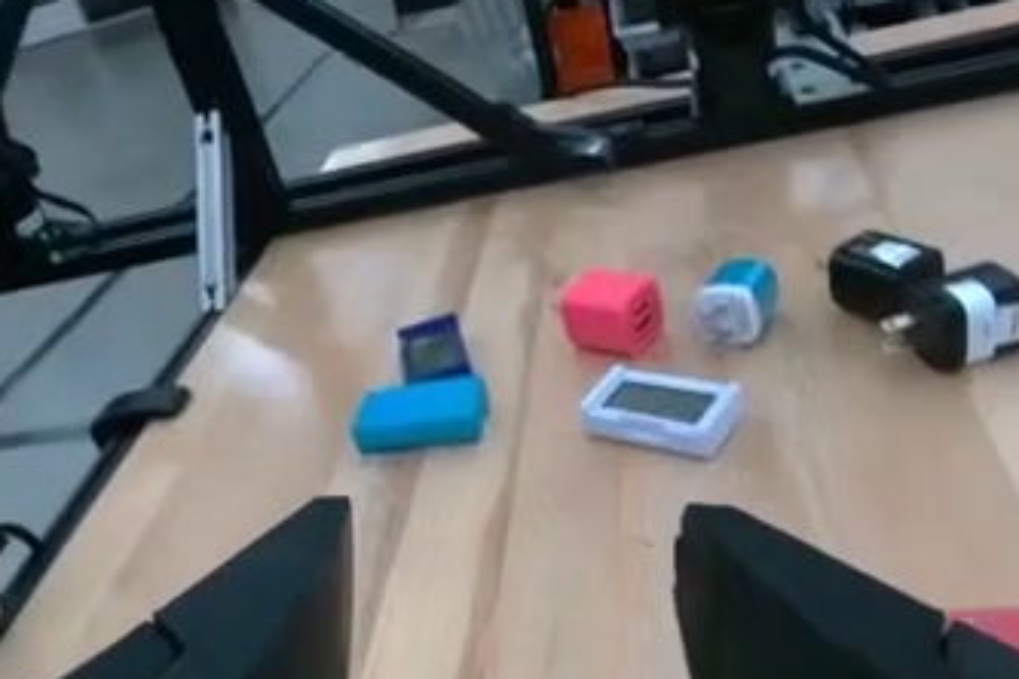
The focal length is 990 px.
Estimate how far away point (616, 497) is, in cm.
40.6
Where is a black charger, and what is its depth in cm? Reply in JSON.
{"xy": [965, 325], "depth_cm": 39.3}
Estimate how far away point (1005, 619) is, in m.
0.229
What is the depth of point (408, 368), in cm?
51.9
